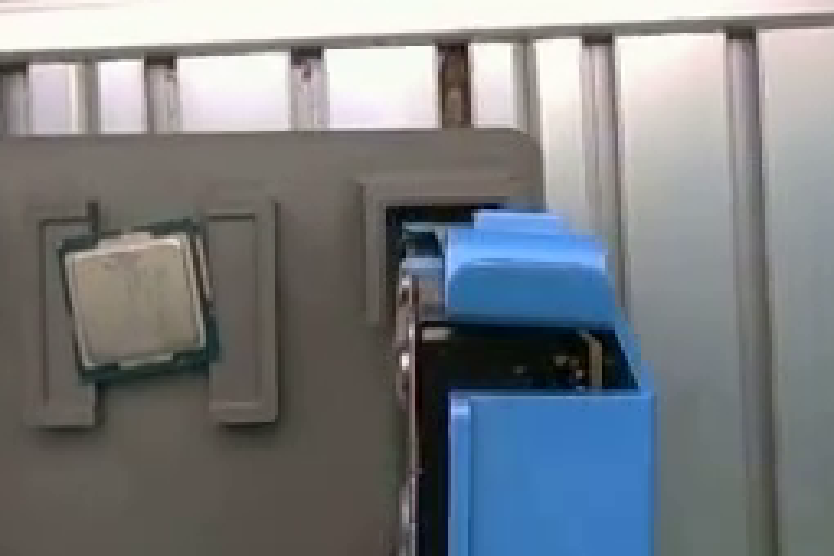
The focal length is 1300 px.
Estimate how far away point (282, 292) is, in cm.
34.4
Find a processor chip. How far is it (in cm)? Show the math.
Location: (139, 282)
Endpoints: (128, 232), (148, 372)
Size in pixels = sqrt((148 - 128)^2 + (372 - 232)^2) = 141 px
Actual size: about 3.6 cm
Distance = focal length * actual size / size in pixels = 1300 * 3.6 / 141 = 33.2 cm
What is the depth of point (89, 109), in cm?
35.1
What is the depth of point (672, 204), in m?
0.358
